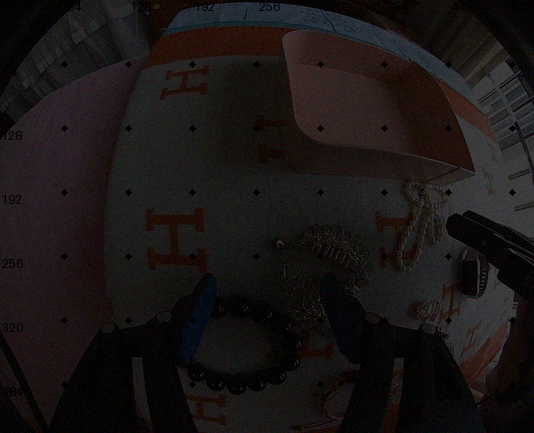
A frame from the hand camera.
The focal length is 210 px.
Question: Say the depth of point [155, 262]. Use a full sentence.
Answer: The z-distance from the camera to point [155, 262] is 12.9 centimetres.

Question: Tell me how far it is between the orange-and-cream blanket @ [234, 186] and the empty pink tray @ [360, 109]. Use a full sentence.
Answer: The vector from the orange-and-cream blanket @ [234, 186] to the empty pink tray @ [360, 109] has a length of 13.7 centimetres.

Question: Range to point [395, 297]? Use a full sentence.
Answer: Point [395, 297] lies at roughly 13.7 centimetres from the camera.

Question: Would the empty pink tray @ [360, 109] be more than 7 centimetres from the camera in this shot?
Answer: Yes

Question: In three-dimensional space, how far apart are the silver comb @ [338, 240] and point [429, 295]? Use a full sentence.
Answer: The direct distance between the silver comb @ [338, 240] and point [429, 295] works out to 12.0 centimetres.

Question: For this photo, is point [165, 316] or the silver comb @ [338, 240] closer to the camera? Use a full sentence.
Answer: Between point [165, 316] and the silver comb @ [338, 240], the lens is nearest to point [165, 316].

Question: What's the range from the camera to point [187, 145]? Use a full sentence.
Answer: The depth of point [187, 145] is 14.0 centimetres.

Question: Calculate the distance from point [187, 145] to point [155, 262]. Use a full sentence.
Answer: A string stretched from point [187, 145] to point [155, 262] would measure 9.0 centimetres.

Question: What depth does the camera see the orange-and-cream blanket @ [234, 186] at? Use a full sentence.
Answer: Relative to the camera, the orange-and-cream blanket @ [234, 186] sits at a depth of 13.9 centimetres.

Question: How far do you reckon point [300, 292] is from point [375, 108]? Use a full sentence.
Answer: The distance from point [300, 292] to point [375, 108] is 18.2 centimetres.

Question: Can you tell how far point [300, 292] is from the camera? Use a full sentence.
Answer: In this image, the depth of point [300, 292] is roughly 13.1 centimetres.

